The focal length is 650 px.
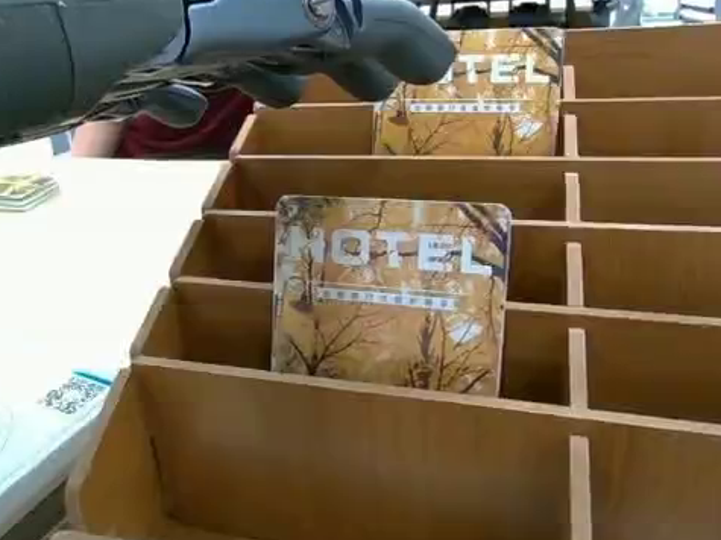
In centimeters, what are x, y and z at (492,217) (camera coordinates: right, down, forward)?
(2.8, -1.1, 14.6)

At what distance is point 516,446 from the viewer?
131 mm

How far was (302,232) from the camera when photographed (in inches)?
6.12

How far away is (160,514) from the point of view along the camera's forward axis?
16.2 cm

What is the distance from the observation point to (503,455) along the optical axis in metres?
0.13

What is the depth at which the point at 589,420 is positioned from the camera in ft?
0.41

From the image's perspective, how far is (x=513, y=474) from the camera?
0.440 ft

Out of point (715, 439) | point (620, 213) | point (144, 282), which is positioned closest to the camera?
point (715, 439)

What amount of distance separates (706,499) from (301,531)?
0.279 ft

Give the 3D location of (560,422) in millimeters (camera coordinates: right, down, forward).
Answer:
(37, 28, 126)

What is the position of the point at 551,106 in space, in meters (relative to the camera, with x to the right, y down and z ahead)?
(0.054, -0.047, 0.191)

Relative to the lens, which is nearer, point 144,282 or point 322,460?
point 322,460

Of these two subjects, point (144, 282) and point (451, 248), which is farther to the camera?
point (144, 282)

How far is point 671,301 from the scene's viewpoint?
0.524 feet

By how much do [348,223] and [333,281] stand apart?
14 mm

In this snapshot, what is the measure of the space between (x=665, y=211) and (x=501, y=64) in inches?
2.40

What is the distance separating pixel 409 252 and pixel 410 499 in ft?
0.18

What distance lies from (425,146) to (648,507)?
0.11 m

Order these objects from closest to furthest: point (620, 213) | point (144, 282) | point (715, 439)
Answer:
point (715, 439), point (620, 213), point (144, 282)

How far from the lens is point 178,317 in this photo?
0.17 metres

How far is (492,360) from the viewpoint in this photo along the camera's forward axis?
147 millimetres

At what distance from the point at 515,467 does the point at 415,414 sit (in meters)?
0.02
